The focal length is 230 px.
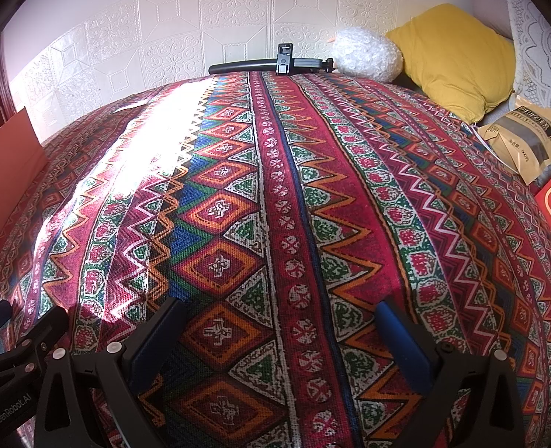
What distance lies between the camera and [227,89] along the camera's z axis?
38.2 centimetres

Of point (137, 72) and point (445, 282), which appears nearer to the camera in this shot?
point (445, 282)

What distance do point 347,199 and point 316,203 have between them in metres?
0.028

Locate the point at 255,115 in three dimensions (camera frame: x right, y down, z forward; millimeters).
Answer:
(-29, -151, 291)

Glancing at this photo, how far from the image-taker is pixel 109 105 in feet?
1.305

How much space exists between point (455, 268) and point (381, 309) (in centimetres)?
8.4

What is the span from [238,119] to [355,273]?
0.823ft

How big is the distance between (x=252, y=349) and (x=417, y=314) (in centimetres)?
10.3

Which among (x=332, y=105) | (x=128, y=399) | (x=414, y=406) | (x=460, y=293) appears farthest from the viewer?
(x=332, y=105)

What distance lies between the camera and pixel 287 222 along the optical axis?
6.48 inches

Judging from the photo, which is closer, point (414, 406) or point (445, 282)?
point (414, 406)

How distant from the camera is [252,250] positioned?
14.9 cm

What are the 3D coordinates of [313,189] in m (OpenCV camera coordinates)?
(0.032, -0.029, 0.189)

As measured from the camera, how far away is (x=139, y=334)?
80 mm

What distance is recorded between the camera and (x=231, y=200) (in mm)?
180

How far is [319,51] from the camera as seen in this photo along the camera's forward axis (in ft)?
1.891

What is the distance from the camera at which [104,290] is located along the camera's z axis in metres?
0.122

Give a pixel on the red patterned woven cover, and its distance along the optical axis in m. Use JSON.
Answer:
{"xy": [281, 208], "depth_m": 0.174}

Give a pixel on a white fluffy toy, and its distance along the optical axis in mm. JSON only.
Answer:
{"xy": [366, 54], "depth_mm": 543}
